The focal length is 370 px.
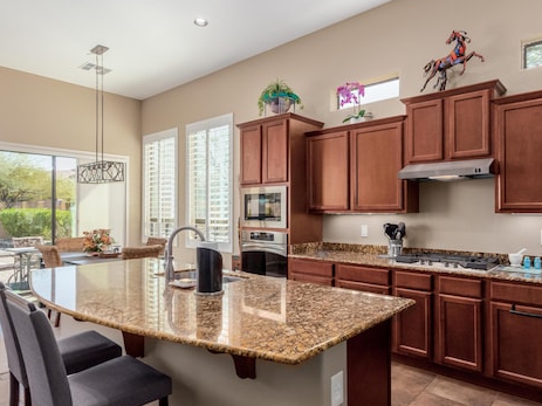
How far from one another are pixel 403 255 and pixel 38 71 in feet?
19.8

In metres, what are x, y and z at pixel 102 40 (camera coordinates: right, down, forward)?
(-2.11, -2.05, 4.85)

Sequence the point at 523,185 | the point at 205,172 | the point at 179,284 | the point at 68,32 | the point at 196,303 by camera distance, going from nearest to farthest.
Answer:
the point at 196,303 → the point at 179,284 → the point at 523,185 → the point at 68,32 → the point at 205,172

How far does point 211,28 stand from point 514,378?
457cm

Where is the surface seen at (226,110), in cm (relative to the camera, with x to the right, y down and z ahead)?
(-66, -140, 571)

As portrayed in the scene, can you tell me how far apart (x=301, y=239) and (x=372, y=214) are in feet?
2.75

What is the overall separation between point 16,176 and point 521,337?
6901 mm

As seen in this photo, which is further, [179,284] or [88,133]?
[88,133]

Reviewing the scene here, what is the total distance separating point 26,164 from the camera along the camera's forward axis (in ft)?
20.3

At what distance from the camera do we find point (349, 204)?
12.8ft

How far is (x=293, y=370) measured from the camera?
144cm

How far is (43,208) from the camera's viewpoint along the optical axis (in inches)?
251

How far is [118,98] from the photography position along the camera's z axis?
718 centimetres

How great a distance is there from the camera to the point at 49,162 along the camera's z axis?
252 inches

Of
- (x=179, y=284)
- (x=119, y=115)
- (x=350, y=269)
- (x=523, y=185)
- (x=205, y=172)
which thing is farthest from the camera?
(x=119, y=115)

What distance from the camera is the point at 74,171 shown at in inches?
263

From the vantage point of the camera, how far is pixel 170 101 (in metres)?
6.82

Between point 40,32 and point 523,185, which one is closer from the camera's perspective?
point 523,185

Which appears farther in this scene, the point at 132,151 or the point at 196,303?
the point at 132,151

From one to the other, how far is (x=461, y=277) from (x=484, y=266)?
0.72 feet

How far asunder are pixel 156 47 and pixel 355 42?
262 cm

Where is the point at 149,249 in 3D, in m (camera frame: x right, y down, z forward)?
(-1.49, 0.58, 4.70)

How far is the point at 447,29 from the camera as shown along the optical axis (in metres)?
3.45
